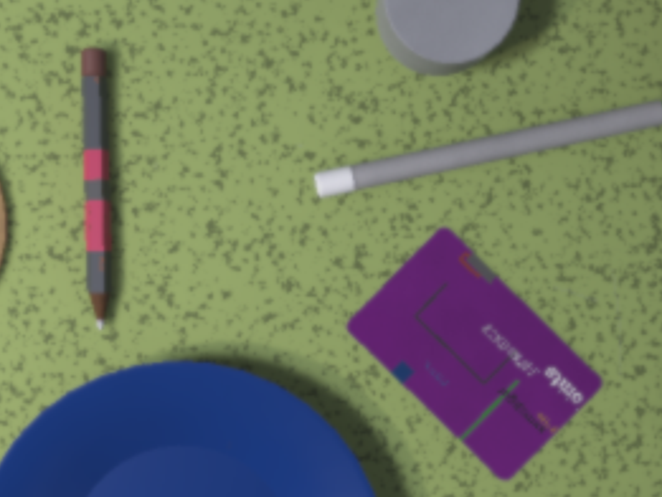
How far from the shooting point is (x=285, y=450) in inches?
16.01

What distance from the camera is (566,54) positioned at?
0.428m

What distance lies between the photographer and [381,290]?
1.381 ft

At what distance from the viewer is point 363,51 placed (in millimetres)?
422

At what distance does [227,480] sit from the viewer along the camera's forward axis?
0.413 meters

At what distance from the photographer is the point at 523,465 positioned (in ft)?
1.390

